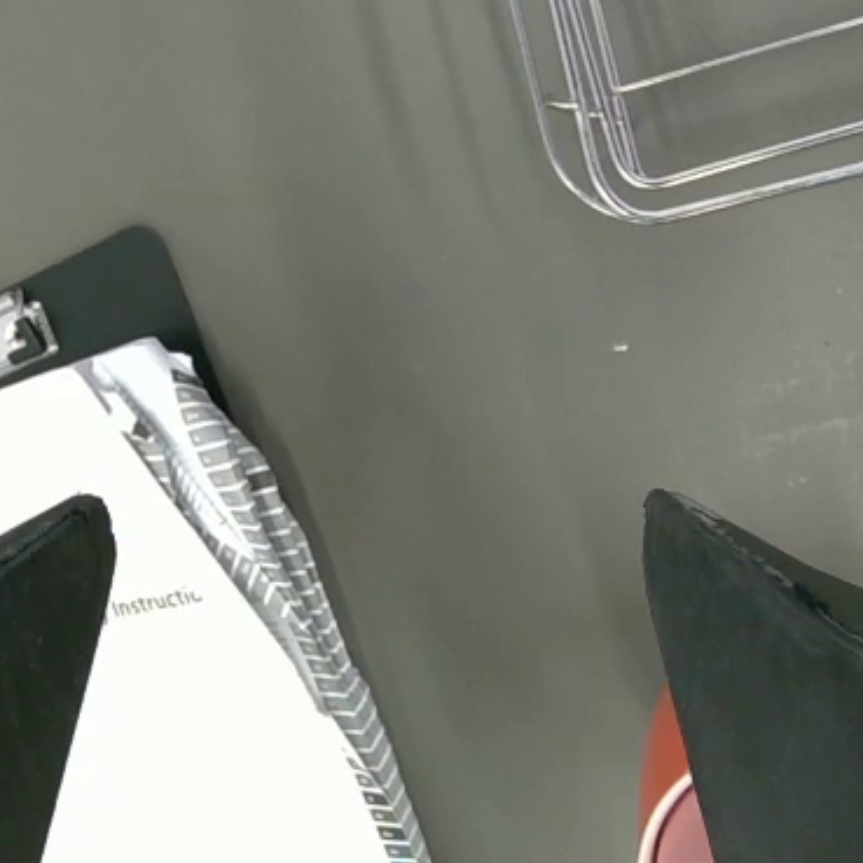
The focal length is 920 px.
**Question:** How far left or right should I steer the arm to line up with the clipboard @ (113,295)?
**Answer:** left 9.9 centimetres

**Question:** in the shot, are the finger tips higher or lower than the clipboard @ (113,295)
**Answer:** lower

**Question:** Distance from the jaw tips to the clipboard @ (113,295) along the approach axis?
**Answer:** approx. 17.1 centimetres

